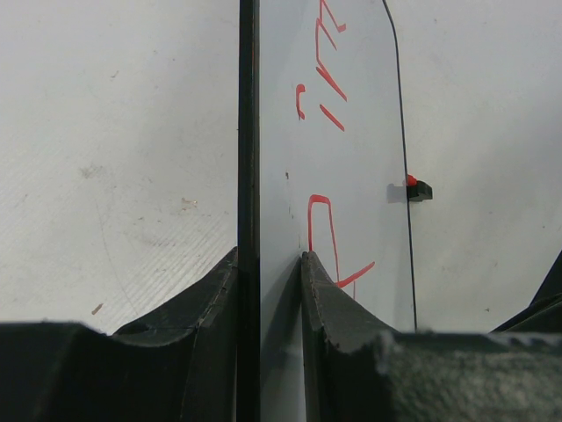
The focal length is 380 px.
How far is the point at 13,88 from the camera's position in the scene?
369 millimetres

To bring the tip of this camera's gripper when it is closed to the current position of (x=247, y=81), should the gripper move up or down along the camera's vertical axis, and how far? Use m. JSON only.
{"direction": "up", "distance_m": 0.062}

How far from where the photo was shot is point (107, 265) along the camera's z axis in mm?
350

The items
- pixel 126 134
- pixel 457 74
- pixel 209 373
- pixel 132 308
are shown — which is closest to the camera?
pixel 209 373

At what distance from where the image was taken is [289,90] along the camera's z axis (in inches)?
6.06

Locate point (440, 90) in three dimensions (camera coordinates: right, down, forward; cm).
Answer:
(18.6, -14.0, 44.0)

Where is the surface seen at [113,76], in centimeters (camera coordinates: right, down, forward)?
(-16.9, -13.5, 38.5)

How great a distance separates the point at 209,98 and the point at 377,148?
195 mm

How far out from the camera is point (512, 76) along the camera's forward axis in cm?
46.0

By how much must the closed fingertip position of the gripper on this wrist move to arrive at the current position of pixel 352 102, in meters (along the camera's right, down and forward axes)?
(0.048, -0.087, 0.090)

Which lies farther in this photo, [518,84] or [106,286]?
[518,84]

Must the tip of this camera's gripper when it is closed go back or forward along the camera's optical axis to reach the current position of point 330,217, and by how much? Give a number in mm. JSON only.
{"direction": "forward", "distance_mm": 32}

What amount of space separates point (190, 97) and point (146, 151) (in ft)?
0.24

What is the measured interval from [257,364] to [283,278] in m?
0.03

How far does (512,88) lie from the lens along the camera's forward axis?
1.498 feet

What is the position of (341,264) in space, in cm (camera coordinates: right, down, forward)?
(3.0, 2.6, 18.9)

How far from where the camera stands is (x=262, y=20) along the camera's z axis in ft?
0.46

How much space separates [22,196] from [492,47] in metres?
0.55

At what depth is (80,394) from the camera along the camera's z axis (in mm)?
37

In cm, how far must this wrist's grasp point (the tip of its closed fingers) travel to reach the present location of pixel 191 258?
23.0

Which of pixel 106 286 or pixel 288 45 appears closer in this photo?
pixel 288 45

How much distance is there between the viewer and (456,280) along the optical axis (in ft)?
1.31

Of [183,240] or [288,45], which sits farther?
[183,240]

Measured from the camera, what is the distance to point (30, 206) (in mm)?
351

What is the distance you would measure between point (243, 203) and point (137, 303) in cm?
27.1

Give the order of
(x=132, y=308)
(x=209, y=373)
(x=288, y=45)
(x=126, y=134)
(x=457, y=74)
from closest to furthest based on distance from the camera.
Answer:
(x=209, y=373)
(x=288, y=45)
(x=132, y=308)
(x=126, y=134)
(x=457, y=74)

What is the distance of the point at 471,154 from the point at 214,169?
0.29 meters
